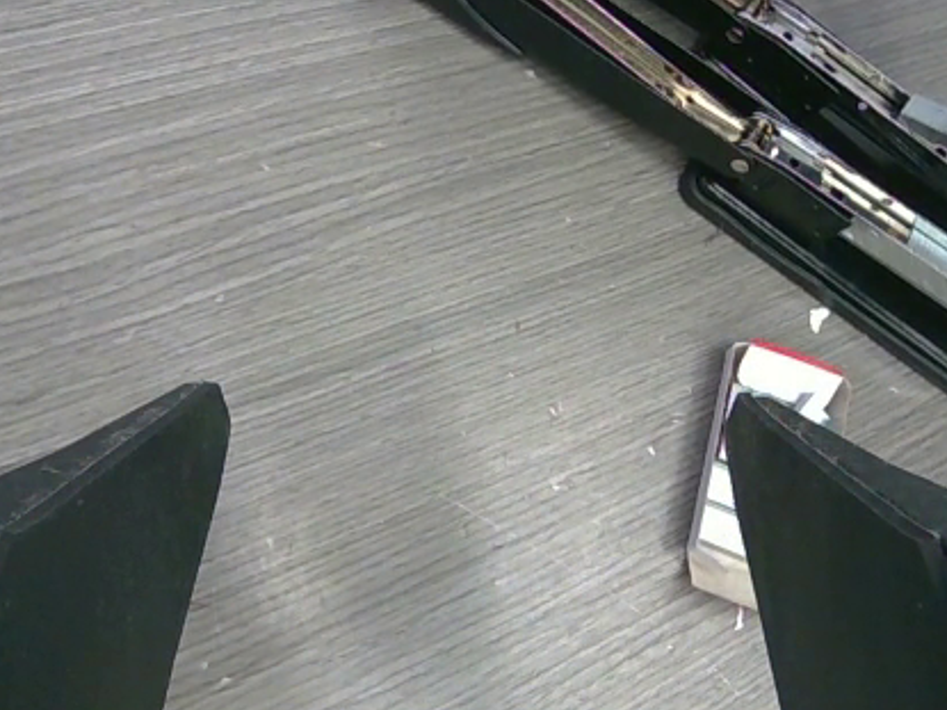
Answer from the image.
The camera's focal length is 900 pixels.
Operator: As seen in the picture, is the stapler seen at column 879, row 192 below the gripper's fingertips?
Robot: no
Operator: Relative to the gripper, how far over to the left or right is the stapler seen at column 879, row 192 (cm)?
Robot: right: 13.1 centimetres
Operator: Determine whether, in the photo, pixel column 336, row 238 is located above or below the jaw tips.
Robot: above
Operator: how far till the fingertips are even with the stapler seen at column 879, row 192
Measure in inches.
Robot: 5.2 inches
